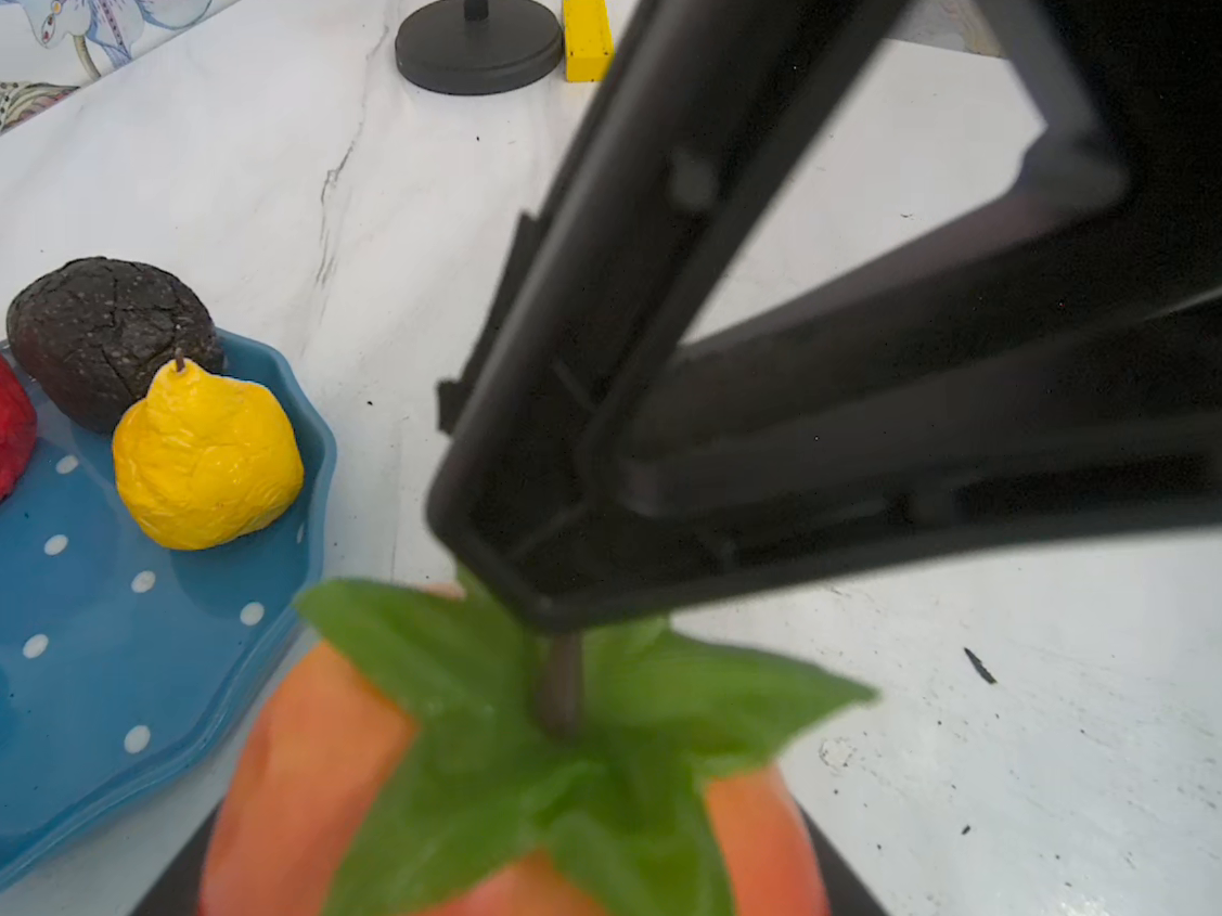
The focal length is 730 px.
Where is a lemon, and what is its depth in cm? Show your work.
Location: (204, 444)
Edges: (167, 363), (236, 538)
Size in the image = √((236 - 167)² + (538 - 363)²) = 188 px
True size ≈ 5.2 cm
Distance from the camera = focal length · true size / size in the image = 730 · 5.2 / 188 = 20.2 cm
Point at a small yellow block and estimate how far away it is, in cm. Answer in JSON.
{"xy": [587, 28], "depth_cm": 47.3}
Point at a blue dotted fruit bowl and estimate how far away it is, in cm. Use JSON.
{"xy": [95, 647], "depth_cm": 22.5}
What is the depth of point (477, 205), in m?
0.382
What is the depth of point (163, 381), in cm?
21.0
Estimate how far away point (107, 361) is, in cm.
23.7
